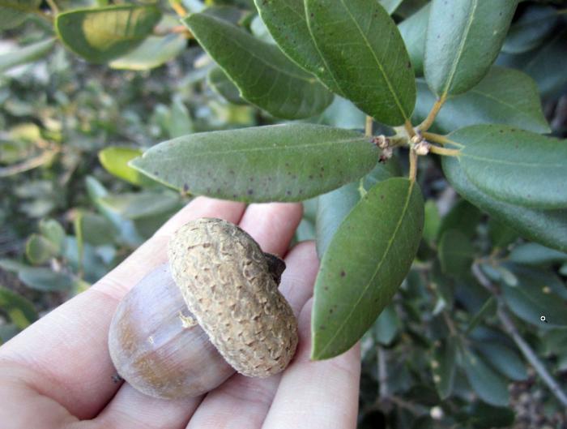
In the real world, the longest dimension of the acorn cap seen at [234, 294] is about 0.039m.
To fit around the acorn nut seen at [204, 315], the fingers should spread 0.035m.
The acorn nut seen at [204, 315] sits 0.174m from the camera.
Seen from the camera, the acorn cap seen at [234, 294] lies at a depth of 0.171m.
